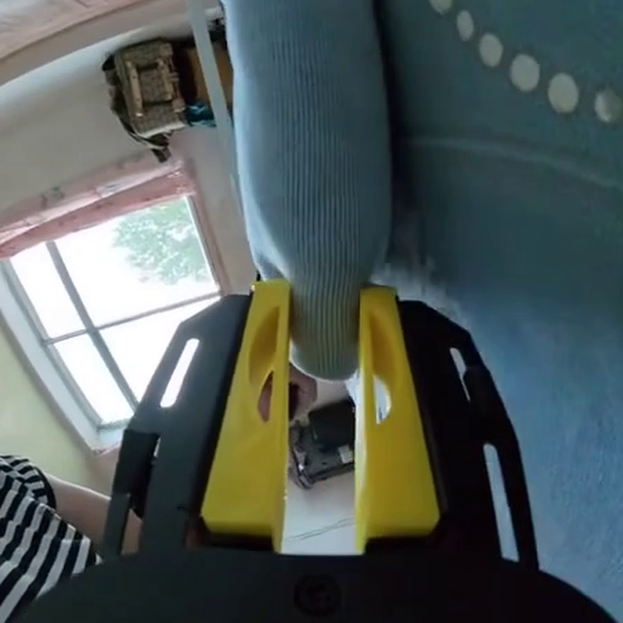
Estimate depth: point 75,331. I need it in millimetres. 3903 mm
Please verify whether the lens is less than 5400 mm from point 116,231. yes
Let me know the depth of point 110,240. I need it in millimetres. 3437 mm
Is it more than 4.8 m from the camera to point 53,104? no
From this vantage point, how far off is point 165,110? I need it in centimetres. 211.7 cm
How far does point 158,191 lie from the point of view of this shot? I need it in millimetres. 3133 mm
